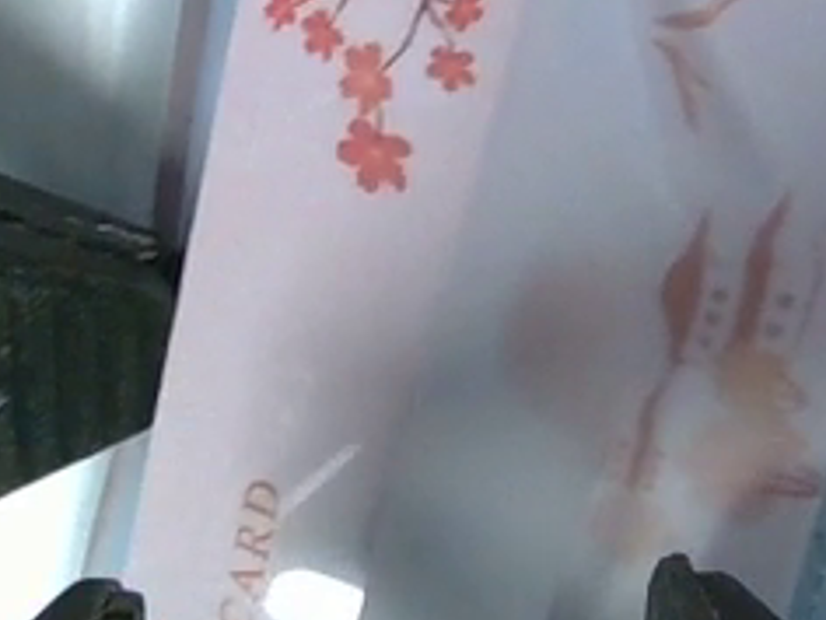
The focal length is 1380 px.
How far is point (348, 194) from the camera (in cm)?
10.9
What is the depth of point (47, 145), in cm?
12.8
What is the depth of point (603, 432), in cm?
10.0
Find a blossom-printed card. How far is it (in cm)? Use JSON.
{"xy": [677, 338], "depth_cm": 9.7}
